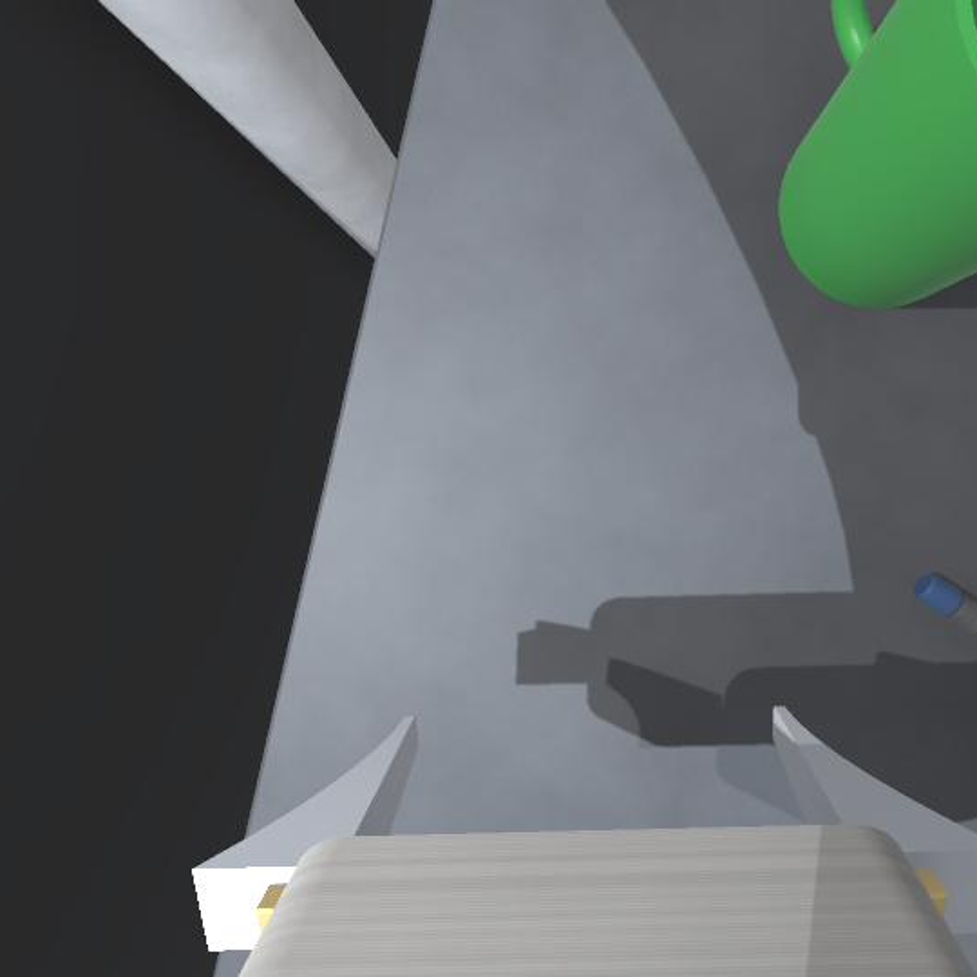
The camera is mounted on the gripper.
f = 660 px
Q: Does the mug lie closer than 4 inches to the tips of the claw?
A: no
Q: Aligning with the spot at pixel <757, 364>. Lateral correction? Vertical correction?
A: 2.4 inches to the right; 3.3 inches up
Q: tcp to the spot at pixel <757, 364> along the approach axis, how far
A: 3.8 inches
